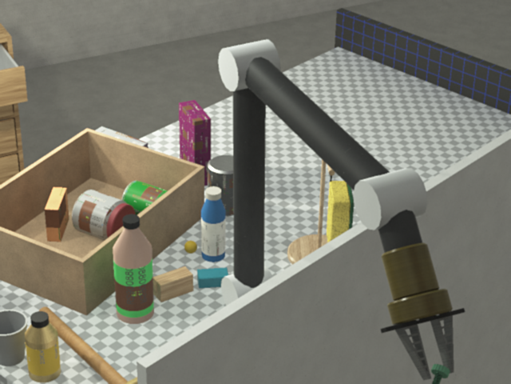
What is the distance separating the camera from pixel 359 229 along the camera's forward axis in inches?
78.12

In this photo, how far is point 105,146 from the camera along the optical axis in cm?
252.0

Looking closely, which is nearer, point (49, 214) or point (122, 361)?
point (122, 361)

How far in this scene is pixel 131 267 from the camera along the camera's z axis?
2.094 m

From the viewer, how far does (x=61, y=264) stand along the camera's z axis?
2.149m

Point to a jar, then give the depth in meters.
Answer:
(99, 214), 2.330 meters

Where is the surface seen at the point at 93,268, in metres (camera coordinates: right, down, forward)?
(-0.295, 0.139, 2.153)

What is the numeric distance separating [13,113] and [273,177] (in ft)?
4.641

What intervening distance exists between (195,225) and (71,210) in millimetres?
265

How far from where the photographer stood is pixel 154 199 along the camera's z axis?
2.392 m

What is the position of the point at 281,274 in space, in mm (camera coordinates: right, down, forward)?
(41, 130, 1871)

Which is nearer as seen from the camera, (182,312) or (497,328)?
(182,312)

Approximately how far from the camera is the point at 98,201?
7.699 feet

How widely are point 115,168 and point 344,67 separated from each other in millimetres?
818

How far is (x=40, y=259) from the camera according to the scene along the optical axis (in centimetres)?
217.5

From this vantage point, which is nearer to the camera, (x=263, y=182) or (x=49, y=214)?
(x=263, y=182)

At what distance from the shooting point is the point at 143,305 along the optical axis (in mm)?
2144

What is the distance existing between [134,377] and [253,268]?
27.8 centimetres

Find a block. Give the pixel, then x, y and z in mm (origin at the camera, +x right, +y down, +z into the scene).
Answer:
(211,277), at (-84, 162, 2248)
